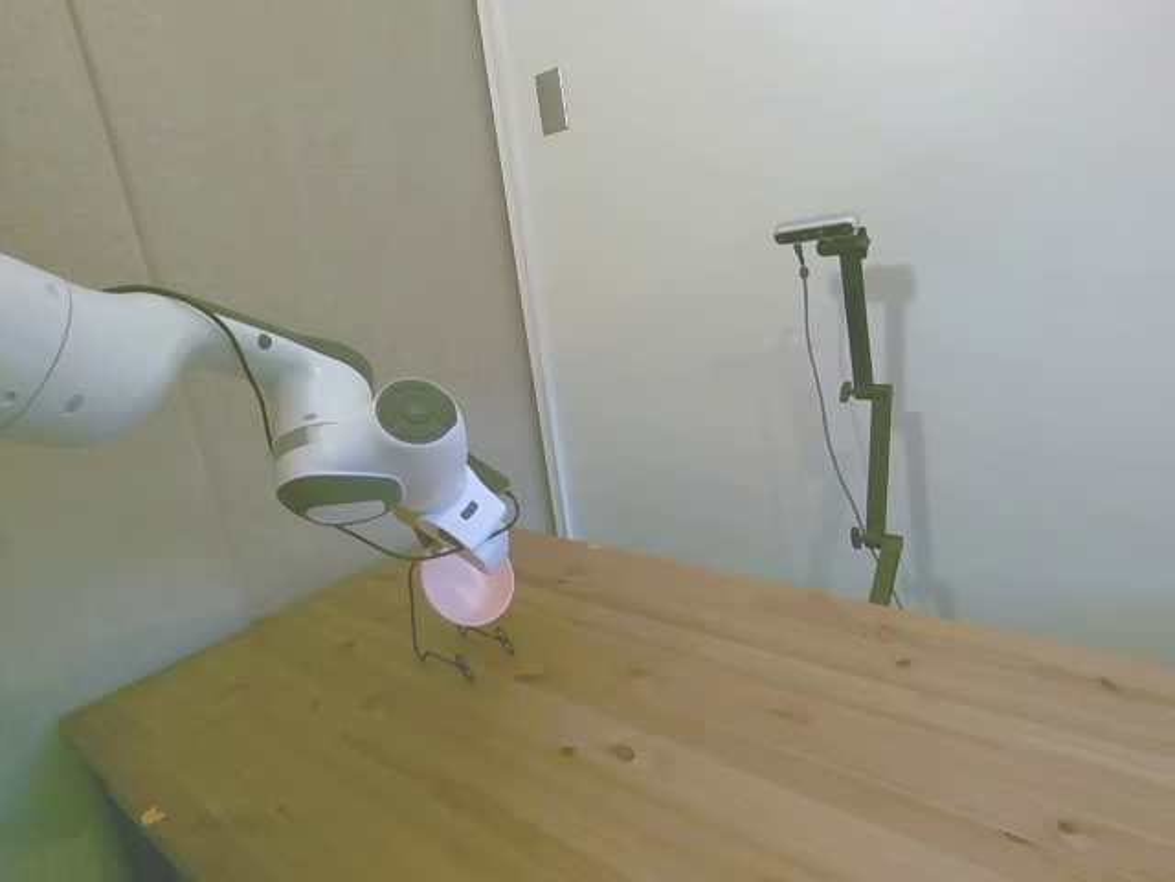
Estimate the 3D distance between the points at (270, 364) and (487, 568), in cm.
30.6
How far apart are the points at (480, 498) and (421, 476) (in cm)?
11.3
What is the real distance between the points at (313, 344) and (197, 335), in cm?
13.1
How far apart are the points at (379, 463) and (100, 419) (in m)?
0.217
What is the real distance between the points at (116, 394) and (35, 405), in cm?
4.3
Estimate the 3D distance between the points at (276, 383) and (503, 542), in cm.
28.6
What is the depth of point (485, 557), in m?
0.774
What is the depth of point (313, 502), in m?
0.636
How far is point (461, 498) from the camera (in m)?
0.750
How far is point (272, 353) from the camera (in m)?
0.645
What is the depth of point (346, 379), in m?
0.688
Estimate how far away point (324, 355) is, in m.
0.687
